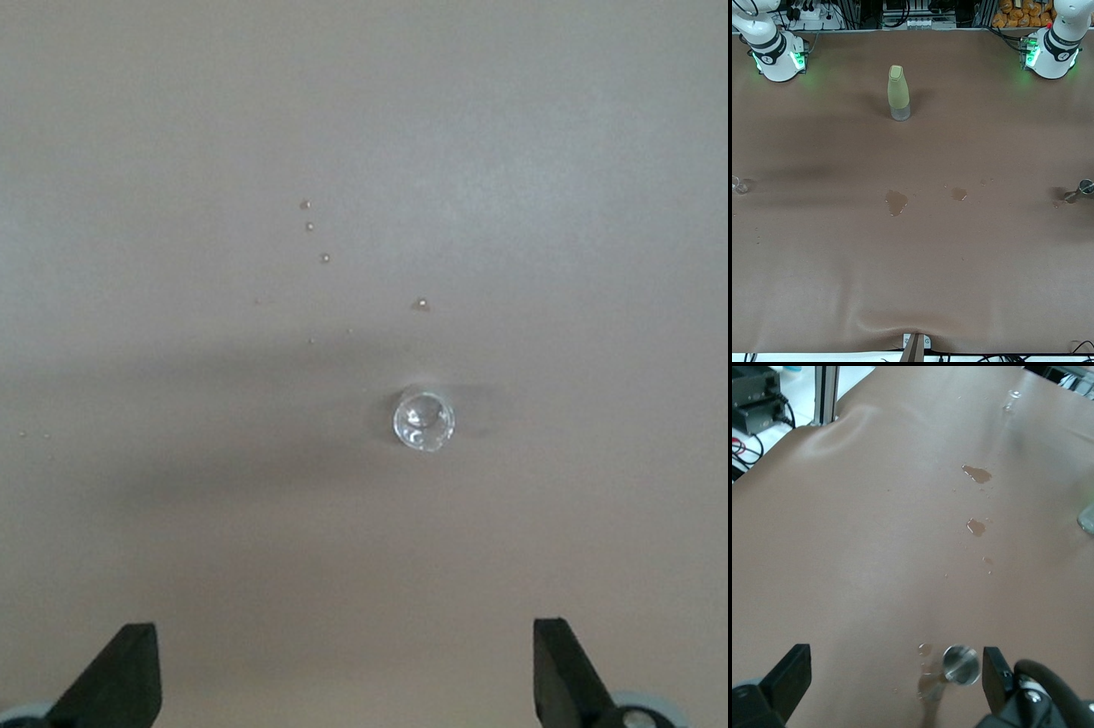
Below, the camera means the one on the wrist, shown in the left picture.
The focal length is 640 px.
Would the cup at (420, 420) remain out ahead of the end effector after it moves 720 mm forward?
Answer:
No.
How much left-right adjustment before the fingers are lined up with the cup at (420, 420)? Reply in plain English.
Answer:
For the cup at (420, 420): 43 mm to the right.
